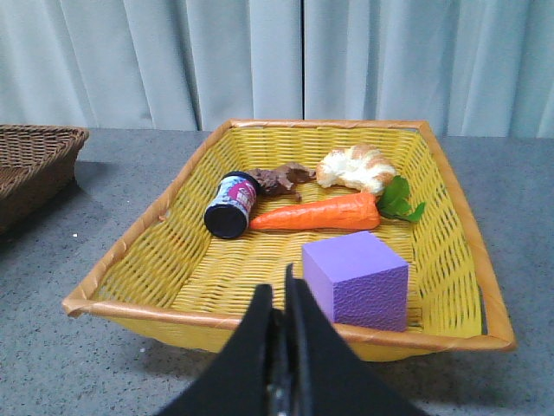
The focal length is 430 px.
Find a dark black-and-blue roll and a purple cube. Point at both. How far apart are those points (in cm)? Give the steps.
Dark black-and-blue roll: at (233, 205), depth ≈ 44.0 cm
Purple cube: at (357, 280), depth ≈ 29.2 cm
Difference in the image plane ≈ 11.0 cm
Depth difference = 44.0 - 29.2 = 14.8 cm
Distance = √(difference in the image plane² + depth difference²) = √(11.0² + 14.8²) = 18.4 cm
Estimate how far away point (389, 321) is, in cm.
31.4
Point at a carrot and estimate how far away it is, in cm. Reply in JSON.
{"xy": [315, 213], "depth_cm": 45.8}
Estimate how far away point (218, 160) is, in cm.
54.7
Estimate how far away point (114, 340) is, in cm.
36.0
